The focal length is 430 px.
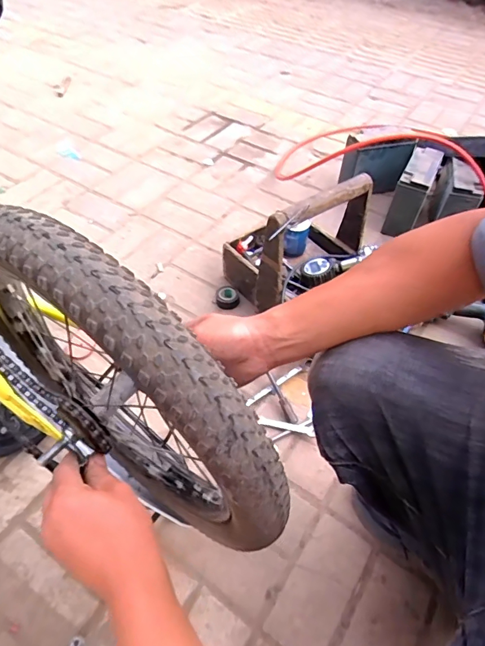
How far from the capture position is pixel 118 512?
33.1 centimetres

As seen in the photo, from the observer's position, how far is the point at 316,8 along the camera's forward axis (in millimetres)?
2080

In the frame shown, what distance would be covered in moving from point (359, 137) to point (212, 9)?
4.951 ft

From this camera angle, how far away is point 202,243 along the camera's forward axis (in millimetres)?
1114

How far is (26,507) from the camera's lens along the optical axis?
701 mm

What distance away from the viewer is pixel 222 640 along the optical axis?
0.599m

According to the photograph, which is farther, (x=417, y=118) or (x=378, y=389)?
(x=417, y=118)

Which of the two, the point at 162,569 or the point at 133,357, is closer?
the point at 133,357

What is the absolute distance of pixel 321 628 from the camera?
0.613 m

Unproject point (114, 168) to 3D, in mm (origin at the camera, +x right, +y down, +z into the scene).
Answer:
(-390, -472, 1308)

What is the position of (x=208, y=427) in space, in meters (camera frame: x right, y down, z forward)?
(-0.021, 0.063, 0.260)

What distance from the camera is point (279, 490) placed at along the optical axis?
305 millimetres

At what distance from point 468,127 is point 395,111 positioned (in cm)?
28.3

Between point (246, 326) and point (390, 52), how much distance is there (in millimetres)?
1894

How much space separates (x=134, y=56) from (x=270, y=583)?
1.926m

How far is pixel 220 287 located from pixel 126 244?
0.910 feet

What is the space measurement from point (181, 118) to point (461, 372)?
4.542 ft

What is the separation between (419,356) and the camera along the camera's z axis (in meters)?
0.417

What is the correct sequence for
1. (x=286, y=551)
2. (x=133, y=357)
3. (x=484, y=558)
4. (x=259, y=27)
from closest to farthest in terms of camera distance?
(x=133, y=357) → (x=484, y=558) → (x=286, y=551) → (x=259, y=27)

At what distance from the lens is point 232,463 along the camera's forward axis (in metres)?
0.270

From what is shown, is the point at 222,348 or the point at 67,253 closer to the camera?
the point at 67,253

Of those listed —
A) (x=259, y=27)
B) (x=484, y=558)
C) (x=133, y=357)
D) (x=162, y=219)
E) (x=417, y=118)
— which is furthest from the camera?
(x=259, y=27)

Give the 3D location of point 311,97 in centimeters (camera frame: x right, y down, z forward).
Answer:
(25.3, -82.6, 156.7)
